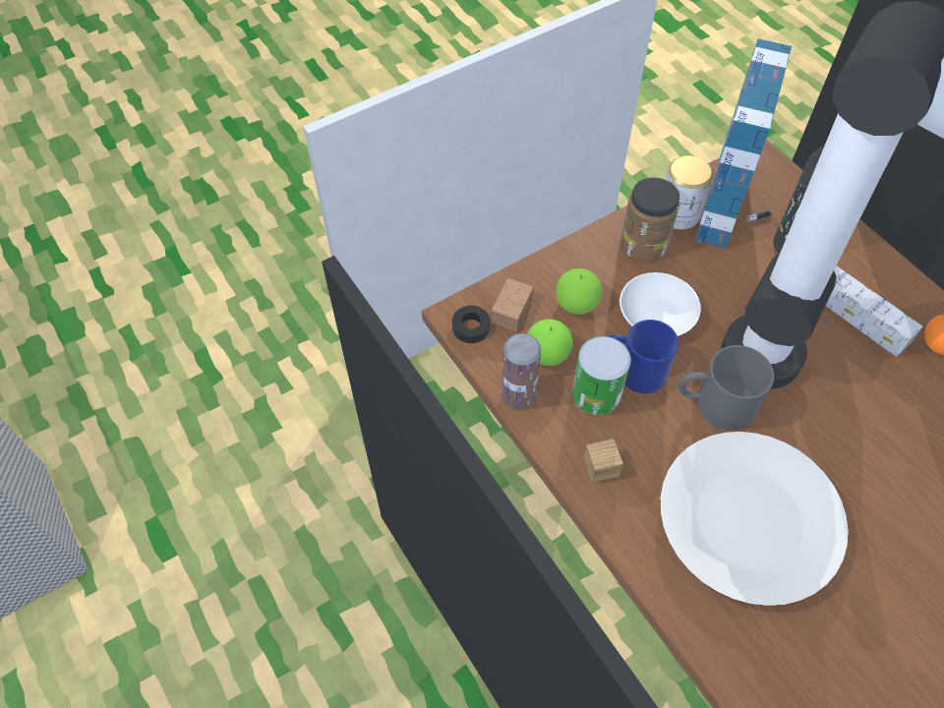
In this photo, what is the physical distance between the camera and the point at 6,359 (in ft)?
7.294

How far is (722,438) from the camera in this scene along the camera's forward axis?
1274 mm

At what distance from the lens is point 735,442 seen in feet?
4.179

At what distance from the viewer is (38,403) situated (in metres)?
2.153

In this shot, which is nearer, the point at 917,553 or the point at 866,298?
the point at 917,553

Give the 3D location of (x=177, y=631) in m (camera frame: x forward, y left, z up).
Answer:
(1.850, 0.623, -0.588)

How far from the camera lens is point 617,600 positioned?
1.884 m

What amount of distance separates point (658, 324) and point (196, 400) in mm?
1291

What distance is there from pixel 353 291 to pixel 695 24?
2.229 m

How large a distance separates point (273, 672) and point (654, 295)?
1097 millimetres

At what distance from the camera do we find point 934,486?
4.123ft

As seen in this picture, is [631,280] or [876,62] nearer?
[876,62]

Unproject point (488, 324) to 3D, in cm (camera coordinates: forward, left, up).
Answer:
(138.9, -2.6, 4.6)

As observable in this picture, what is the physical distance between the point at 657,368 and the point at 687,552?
266 millimetres

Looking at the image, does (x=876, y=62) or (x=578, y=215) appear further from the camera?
(x=578, y=215)

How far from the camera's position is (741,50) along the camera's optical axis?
2867mm

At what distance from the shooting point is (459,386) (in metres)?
2.175
